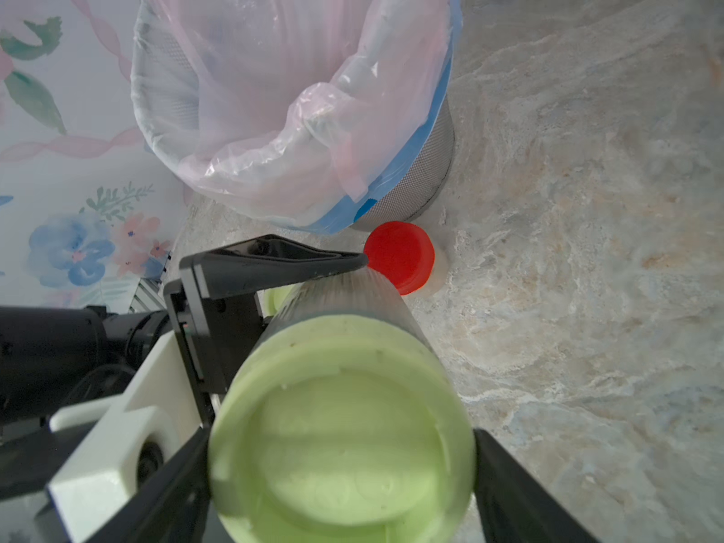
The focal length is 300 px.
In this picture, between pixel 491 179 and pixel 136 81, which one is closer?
pixel 136 81

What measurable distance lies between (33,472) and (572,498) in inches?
17.38

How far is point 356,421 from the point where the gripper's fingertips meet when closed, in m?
0.015

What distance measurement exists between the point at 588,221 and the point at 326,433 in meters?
0.387

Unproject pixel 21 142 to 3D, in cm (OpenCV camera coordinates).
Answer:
(-53.5, -18.9, 44.9)

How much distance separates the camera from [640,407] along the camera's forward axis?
1.051 feet

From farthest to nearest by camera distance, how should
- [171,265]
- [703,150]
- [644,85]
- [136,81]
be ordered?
1. [171,265]
2. [644,85]
3. [703,150]
4. [136,81]

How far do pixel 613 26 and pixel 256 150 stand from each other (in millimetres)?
438

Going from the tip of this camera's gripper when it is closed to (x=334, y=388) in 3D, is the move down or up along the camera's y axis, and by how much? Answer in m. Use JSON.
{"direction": "up", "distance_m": 0.021}

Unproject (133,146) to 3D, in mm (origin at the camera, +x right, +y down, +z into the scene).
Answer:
(-449, -229, 574)

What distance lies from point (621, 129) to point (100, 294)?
90.7 cm

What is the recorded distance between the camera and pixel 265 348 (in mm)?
82

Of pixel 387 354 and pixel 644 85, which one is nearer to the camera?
pixel 387 354

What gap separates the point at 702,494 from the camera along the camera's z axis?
298 millimetres

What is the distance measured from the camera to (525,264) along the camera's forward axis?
1.228 ft

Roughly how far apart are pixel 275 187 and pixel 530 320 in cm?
32.1

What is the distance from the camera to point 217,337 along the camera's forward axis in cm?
14.9

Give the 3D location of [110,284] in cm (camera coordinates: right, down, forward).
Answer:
(-54.4, 2.6, 63.1)

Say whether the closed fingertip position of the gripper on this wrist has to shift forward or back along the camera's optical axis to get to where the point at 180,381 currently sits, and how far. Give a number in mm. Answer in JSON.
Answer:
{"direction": "forward", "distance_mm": 50}

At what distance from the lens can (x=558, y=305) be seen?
1.171 ft

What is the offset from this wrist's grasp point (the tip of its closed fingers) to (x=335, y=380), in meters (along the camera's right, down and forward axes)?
(-0.003, -0.023, -0.012)

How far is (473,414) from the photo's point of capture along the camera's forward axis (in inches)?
15.01

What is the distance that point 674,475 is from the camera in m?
0.306

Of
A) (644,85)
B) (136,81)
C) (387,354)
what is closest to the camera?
(387,354)

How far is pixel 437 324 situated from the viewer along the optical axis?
410 millimetres

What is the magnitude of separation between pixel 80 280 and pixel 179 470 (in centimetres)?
72.9

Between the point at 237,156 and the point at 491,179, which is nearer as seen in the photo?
the point at 237,156
